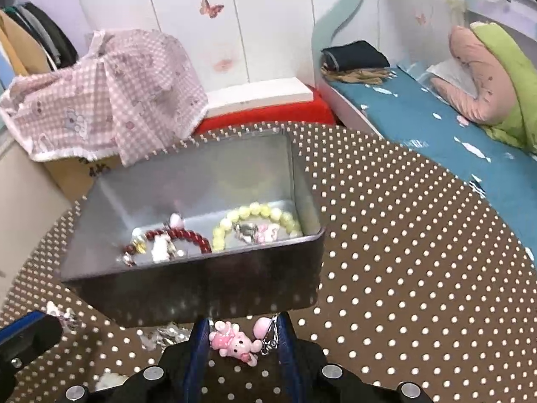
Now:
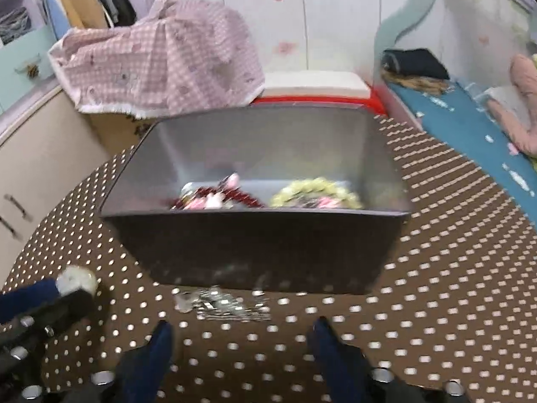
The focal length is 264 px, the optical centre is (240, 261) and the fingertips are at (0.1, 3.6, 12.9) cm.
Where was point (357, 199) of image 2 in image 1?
[291, 217]
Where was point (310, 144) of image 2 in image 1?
[243, 172]
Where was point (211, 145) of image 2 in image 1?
[153, 190]
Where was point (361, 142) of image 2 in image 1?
[288, 163]
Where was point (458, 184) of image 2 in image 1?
[401, 174]
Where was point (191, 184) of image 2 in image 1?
[139, 229]
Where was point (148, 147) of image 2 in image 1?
[94, 202]
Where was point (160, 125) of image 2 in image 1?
[100, 180]
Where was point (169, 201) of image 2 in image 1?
[122, 247]
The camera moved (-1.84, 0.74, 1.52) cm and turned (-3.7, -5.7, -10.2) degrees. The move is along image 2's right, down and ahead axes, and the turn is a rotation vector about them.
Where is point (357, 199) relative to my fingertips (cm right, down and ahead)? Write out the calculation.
Match in image 1: (291, 217)
Lens distortion: too large to triangulate
Depth ≈ 17.1 cm
Right of the camera ≈ 8.3 cm
Down from the camera ≈ -4.4 cm
Offset = (right, down, depth) - fingertips = (8.3, -4.4, 17.1) - (0.1, 3.6, 12.9) = (8.2, -8.0, 4.2) cm
Would closing now pinch that exact spot? no
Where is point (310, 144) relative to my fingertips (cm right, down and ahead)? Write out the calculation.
Match in image 1: (243, 172)
Lens distortion: too large to triangulate
Depth ≈ 15.7 cm
Right of the camera ≈ 4.6 cm
Down from the camera ≈ -7.7 cm
Offset = (right, down, depth) - fingertips = (4.6, -7.7, 15.7) - (0.1, 3.6, 12.9) = (4.5, -11.3, 2.8) cm
Would closing now pinch that exact spot? no
